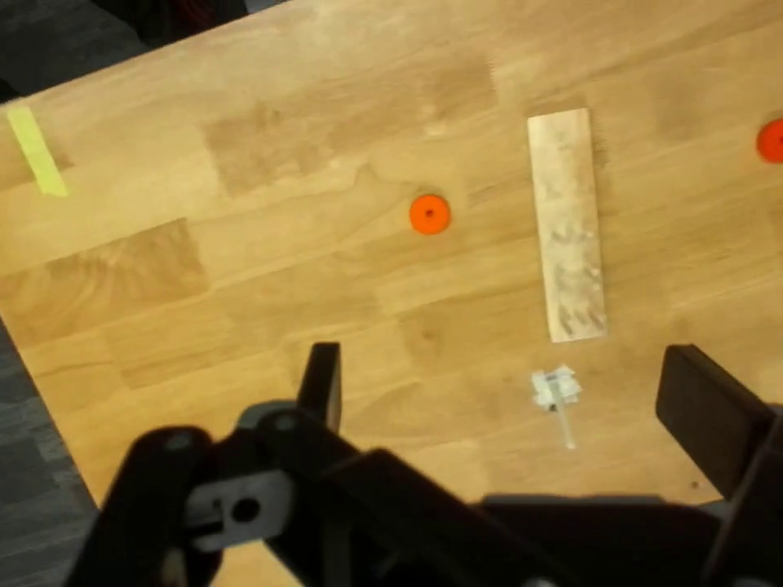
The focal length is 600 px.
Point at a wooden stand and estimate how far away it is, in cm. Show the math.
Location: (566, 187)
Edges: (557, 112), (579, 340)
Apparent size = sqrt((579 - 557)^2 + (340 - 112)^2) = 229 px
Physical size: about 21.8 cm
Depth = focal length * physical size / apparent size = 600 * 21.8 / 229 = 57.1 cm
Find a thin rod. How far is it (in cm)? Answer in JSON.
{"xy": [565, 428], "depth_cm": 62.2}
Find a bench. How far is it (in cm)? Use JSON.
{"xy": [271, 285], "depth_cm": 60.0}
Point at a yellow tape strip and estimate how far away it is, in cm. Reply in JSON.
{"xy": [37, 153], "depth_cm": 57.7}
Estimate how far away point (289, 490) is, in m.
0.109
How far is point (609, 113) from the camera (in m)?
0.540
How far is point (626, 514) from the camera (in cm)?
9.3
